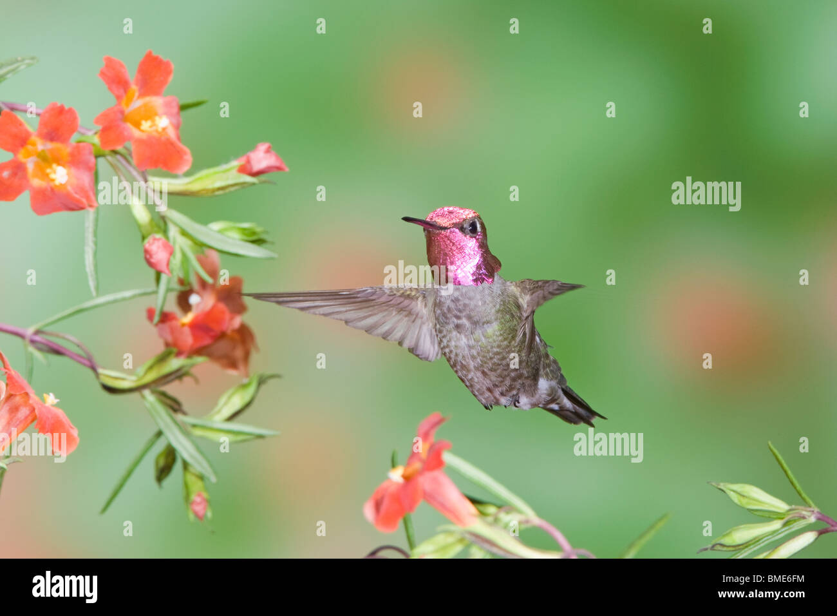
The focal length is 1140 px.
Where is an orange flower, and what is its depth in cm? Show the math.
Position in the image: (143, 115)
Opposite edges: (114, 58), (167, 170)
Size in pixels = sqrt((167 - 114)^2 + (170 - 58)^2) = 124 px
True size: about 3.1 cm
Distance = focal length * true size / size in pixels = 1140 * 3.1 / 124 = 28.5 cm
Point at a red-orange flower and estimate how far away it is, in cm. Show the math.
Position in the image: (210, 320)
Opposite edges: (197, 256), (225, 368)
Size in pixels = sqrt((225 - 197)^2 + (368 - 256)^2) = 115 px
True size: about 3.0 cm
Distance = focal length * true size / size in pixels = 1140 * 3.0 / 115 = 29.7 cm
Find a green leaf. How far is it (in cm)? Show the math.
Position in the image: (93, 304)
Opposite edges: (29, 328), (155, 287)
Size in pixels = sqrt((155 - 29)^2 + (328 - 287)^2) = 133 px
True size: about 3.3 cm
Distance = focal length * true size / size in pixels = 1140 * 3.3 / 133 = 28.3 cm
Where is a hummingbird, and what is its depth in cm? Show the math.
Position in the image: (463, 317)
Opposite edges: (248, 295), (604, 418)
Size in pixels = sqrt((604 - 248)^2 + (418 - 295)^2) = 377 px
True size: about 9.2 cm
Distance = focal length * true size / size in pixels = 1140 * 9.2 / 377 = 27.8 cm
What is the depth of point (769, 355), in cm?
29.7
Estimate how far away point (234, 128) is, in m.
0.303
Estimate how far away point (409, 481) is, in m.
0.271
